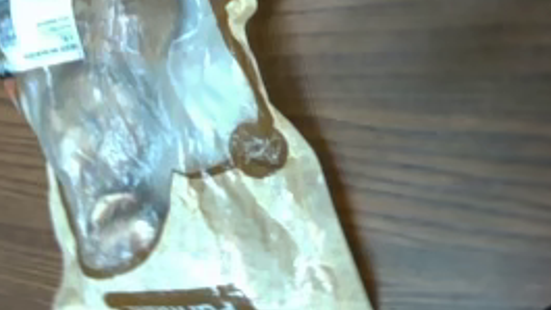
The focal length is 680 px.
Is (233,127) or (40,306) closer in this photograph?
(233,127)

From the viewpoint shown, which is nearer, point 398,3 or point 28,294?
point 398,3

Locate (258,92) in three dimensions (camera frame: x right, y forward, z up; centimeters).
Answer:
(-0.6, 24.9, 2.3)

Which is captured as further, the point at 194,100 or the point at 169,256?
the point at 169,256

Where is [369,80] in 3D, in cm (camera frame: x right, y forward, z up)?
(3.5, 25.4, 2.8)

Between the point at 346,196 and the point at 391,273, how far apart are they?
1.43 inches

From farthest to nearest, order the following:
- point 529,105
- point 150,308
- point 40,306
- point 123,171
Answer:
point 40,306 > point 150,308 > point 123,171 > point 529,105

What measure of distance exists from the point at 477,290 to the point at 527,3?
0.364 feet

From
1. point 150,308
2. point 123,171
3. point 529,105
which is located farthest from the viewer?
point 150,308

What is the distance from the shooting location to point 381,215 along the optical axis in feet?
0.893

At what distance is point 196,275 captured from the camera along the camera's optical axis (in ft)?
0.905

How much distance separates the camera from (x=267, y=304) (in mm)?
277

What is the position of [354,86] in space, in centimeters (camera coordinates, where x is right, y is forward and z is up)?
(3.0, 25.7, 2.6)

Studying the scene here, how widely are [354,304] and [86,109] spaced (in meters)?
0.133

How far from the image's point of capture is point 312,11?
9.94 inches

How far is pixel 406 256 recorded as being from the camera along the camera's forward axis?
0.902ft

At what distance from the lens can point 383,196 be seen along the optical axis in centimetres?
26.9

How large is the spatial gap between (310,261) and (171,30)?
104mm

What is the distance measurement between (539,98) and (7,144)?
0.786 ft

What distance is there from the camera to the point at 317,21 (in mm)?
253

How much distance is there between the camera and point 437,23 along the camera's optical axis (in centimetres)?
23.9

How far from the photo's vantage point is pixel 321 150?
10.66 inches
